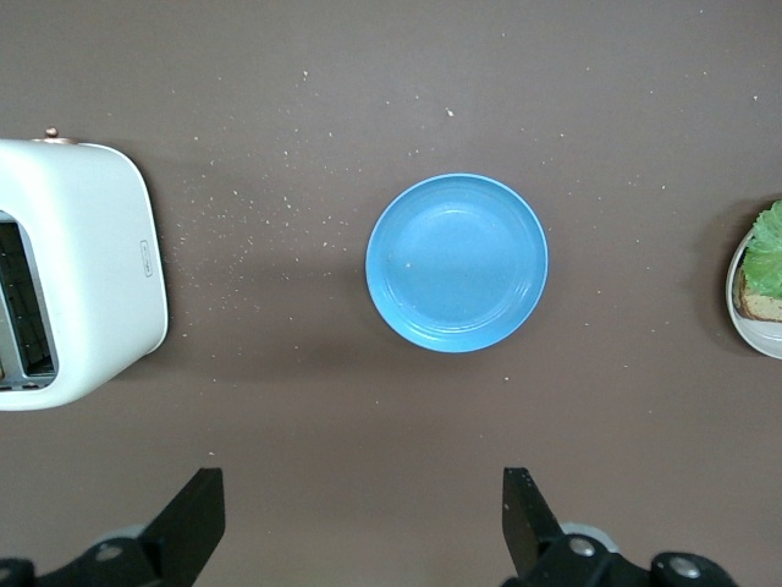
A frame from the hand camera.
To slide the white toaster toward the centre of the photo, which side of it should I push, right or left?
left
Where, left or right, would the white toaster be in a left-right mirrored copy of the picture?
right
